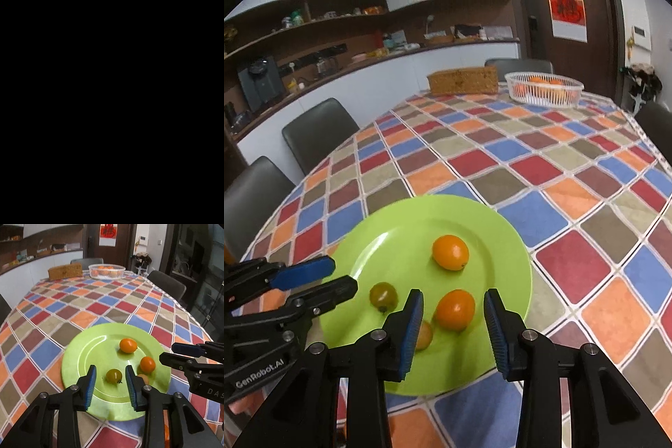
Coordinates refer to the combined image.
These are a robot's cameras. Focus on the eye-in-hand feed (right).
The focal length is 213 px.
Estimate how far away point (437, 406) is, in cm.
13.4
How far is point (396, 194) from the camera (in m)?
0.312
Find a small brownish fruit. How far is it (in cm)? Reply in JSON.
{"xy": [426, 336], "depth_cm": 15.5}
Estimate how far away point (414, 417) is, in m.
0.128
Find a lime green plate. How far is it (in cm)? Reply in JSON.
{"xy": [505, 241], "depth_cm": 20.5}
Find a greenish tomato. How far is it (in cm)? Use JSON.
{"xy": [383, 294], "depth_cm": 17.8}
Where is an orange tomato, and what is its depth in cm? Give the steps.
Location: (454, 309)
Endpoints: (437, 304), (473, 317)
Span in pixels = √((473 − 437)² + (317 − 304)²) = 38 px
Real span ≈ 3.0 cm
Distance = focal length × real span ÷ span in pixels = 213 × 3.0 ÷ 38 = 16.8 cm
